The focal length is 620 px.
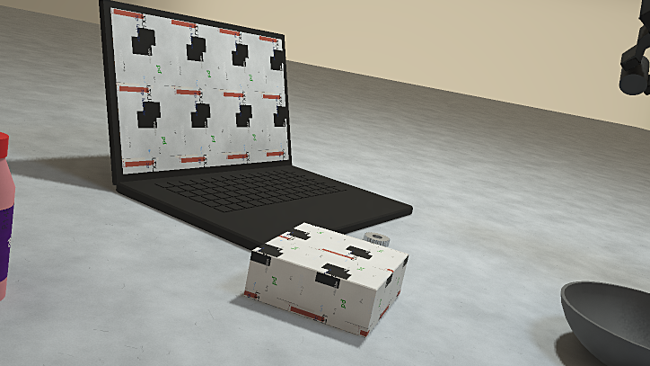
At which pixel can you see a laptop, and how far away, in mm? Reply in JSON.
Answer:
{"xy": [215, 129], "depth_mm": 862}

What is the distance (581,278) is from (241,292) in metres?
0.45

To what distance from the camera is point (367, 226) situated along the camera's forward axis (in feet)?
2.57

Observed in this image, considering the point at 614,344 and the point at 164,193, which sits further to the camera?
the point at 164,193

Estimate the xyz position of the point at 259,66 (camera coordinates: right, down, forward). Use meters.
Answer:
(-0.099, -0.176, 0.943)

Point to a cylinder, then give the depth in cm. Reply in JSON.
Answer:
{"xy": [635, 78], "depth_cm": 67.6}

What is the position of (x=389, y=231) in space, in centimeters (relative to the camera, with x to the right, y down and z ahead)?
(8.2, 6.1, 79.0)

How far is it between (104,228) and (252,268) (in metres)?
0.18

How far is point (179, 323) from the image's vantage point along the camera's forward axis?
17.96 inches

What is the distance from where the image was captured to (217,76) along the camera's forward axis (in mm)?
868

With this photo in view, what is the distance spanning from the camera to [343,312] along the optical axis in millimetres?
491

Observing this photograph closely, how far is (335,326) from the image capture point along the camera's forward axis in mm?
495

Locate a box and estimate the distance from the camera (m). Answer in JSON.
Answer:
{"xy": [327, 277], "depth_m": 0.491}

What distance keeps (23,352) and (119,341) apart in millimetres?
57

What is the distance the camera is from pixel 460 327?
1.775 feet

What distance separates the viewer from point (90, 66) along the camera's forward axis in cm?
186.8

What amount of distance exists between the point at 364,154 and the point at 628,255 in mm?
578

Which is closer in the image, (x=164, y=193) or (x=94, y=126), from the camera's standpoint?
(x=164, y=193)

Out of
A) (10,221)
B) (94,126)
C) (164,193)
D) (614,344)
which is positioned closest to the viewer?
(10,221)

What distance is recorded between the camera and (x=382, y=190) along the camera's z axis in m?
1.02
